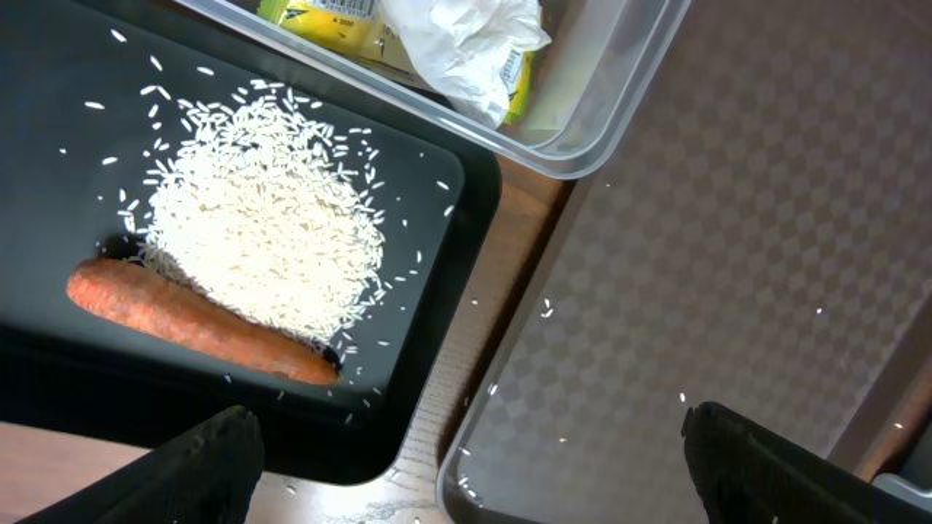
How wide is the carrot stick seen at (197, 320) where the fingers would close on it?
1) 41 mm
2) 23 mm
2
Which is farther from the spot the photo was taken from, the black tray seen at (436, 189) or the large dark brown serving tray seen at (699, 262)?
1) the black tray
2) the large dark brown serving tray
2
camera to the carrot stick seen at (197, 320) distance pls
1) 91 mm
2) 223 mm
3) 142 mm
2
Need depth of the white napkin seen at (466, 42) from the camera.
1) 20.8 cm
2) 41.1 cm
1
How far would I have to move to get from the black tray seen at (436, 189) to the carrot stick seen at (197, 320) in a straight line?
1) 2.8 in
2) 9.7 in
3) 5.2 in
3
